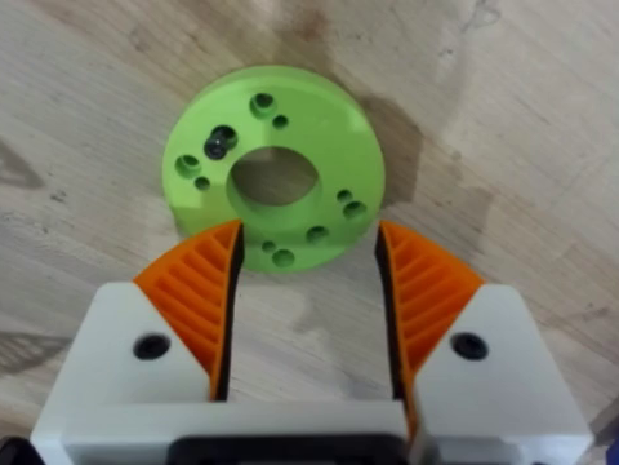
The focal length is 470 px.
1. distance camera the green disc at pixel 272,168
20.0 centimeters
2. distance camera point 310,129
18.3 centimeters
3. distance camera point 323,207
19.5 centimeters
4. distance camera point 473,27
17.7 centimeters
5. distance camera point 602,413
31.6 centimeters
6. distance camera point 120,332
14.4 centimeters
